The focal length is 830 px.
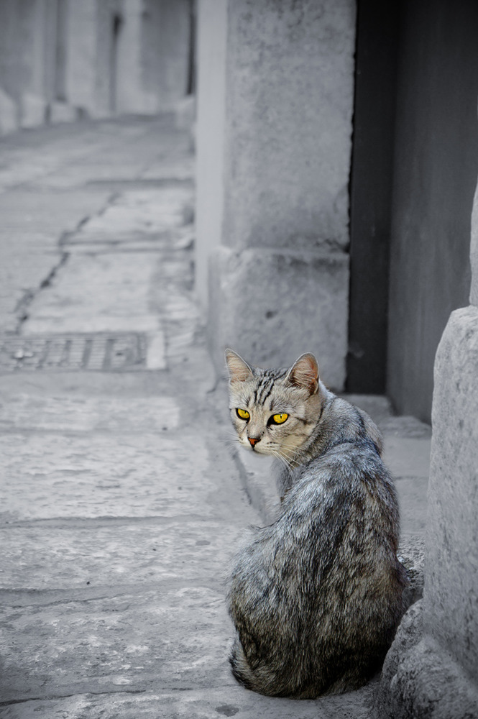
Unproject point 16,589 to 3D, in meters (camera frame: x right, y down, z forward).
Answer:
(-0.68, 0.71, 2.56)

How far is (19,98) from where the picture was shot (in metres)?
22.6

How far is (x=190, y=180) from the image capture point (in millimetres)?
11938

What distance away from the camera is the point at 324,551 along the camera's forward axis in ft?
6.14

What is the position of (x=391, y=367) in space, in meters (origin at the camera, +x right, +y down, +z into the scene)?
(0.79, 0.04, 4.30)

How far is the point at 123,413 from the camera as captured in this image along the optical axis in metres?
4.35

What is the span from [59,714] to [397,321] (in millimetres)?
2739

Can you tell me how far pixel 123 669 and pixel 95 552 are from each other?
71 centimetres

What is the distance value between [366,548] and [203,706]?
556mm

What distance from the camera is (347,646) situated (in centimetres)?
192

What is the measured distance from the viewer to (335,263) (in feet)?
13.9

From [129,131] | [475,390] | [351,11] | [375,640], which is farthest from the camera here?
[129,131]

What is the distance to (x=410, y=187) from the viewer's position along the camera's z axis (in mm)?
3914

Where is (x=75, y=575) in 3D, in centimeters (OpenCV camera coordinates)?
(-52, 69, 266)

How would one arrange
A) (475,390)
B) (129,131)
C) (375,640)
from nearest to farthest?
(475,390) < (375,640) < (129,131)

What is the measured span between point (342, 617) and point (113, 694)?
62 centimetres

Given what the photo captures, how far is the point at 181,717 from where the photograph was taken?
6.38ft

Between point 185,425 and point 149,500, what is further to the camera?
point 185,425

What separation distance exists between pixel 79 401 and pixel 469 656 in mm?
3194

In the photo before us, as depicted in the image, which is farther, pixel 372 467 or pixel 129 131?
pixel 129 131

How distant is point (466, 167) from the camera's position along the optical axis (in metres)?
3.28

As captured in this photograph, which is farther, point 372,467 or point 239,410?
point 239,410

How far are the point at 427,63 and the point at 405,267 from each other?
0.93 metres
